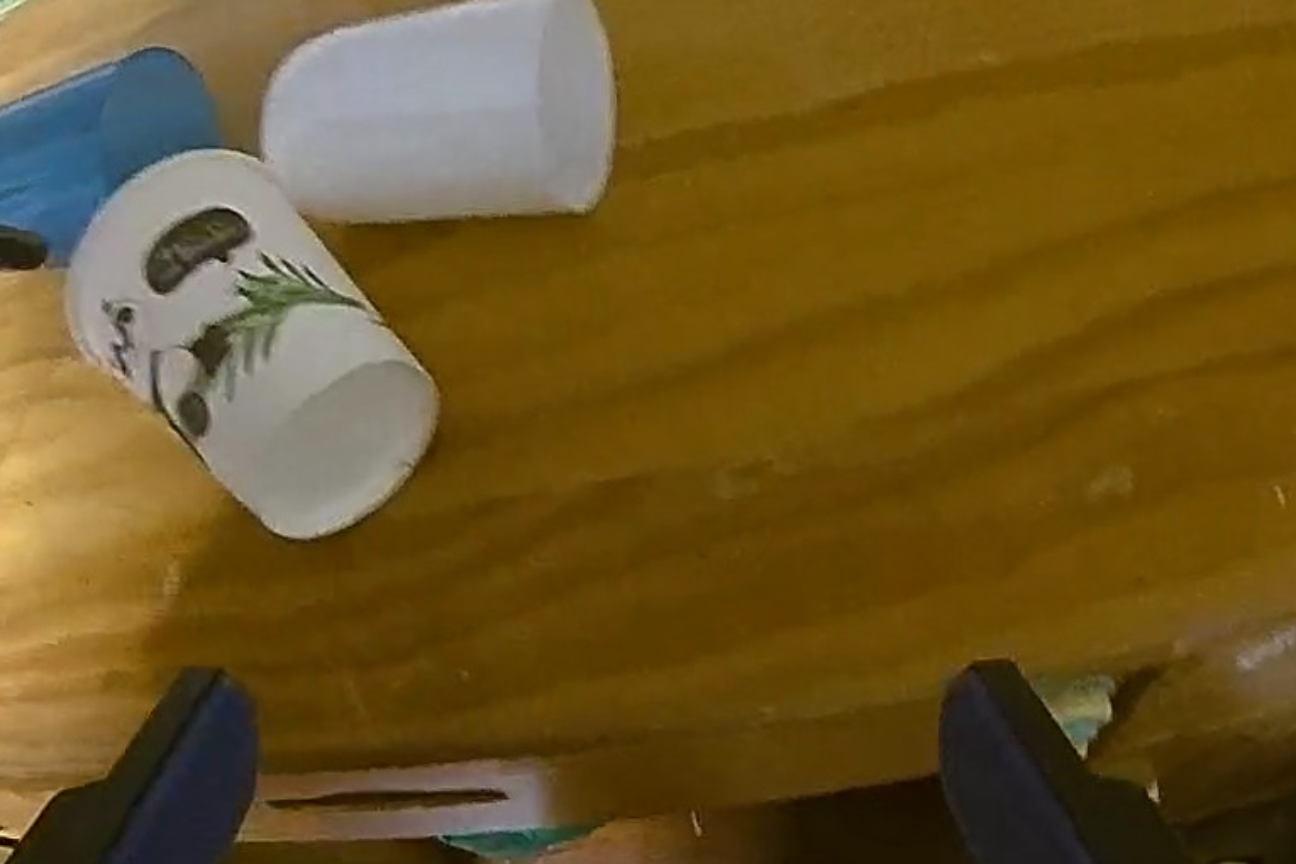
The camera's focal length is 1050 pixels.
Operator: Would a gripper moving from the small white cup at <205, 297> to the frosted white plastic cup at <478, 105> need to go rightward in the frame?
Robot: Yes.
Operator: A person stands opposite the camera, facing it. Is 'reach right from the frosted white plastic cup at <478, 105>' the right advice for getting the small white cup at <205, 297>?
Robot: Yes.
